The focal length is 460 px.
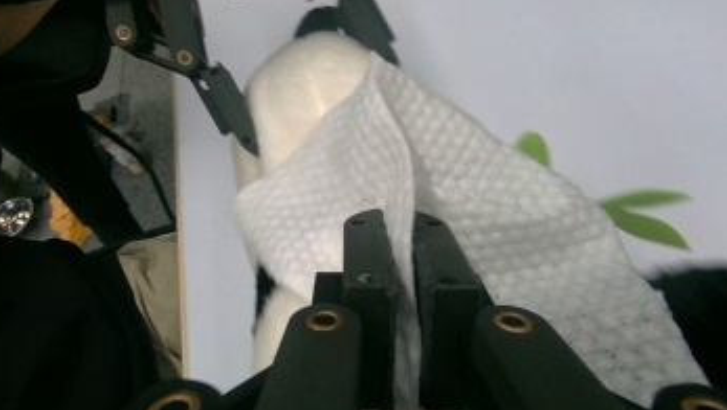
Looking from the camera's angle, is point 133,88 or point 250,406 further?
point 133,88

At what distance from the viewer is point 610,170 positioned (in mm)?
278

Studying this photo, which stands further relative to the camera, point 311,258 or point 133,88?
point 133,88

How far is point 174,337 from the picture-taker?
0.371m

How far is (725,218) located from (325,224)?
0.783 feet

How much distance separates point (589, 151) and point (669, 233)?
0.213 ft

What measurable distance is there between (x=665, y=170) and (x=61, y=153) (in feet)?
1.751

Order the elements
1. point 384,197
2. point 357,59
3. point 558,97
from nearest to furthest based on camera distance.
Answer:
1. point 384,197
2. point 357,59
3. point 558,97

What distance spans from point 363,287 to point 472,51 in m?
0.314

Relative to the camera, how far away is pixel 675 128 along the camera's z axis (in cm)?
28.5

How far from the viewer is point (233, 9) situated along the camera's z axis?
0.431m

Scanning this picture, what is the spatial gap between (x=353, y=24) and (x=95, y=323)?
30.6cm

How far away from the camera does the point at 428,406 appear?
8.0cm

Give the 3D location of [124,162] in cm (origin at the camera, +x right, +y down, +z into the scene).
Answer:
(-64.9, -11.7, 121.0)

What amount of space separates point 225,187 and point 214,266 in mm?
62

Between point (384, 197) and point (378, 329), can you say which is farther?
point (384, 197)

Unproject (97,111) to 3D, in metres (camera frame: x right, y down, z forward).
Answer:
(-0.847, -0.297, 1.415)

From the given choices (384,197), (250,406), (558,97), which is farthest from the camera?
(558,97)

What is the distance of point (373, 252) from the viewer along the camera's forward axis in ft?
0.288

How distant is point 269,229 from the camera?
140mm

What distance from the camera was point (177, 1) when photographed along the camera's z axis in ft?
0.536

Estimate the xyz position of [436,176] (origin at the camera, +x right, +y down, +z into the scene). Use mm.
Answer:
(21, -8, 136)

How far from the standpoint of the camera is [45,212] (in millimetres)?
1218
